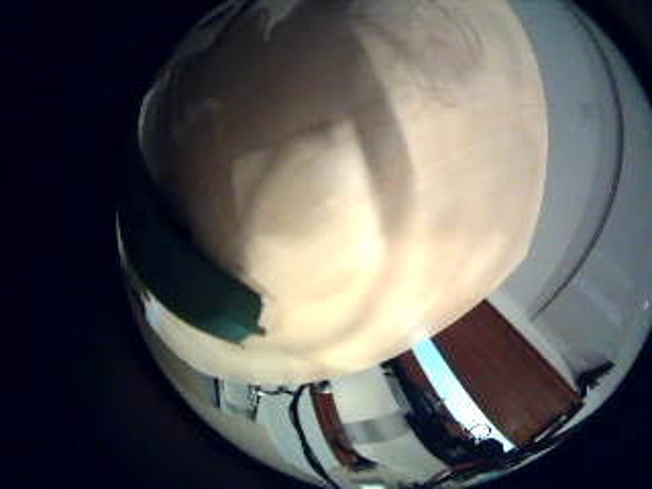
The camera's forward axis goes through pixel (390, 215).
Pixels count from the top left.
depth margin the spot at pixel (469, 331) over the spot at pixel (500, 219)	99.3 centimeters
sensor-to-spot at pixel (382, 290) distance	8.3 centimeters
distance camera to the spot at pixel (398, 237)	7.2 centimeters
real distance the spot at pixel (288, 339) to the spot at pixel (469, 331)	162.3 centimeters
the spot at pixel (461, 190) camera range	7.6 centimeters
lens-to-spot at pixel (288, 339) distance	7.4 centimeters
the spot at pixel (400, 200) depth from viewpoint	6.4 centimeters
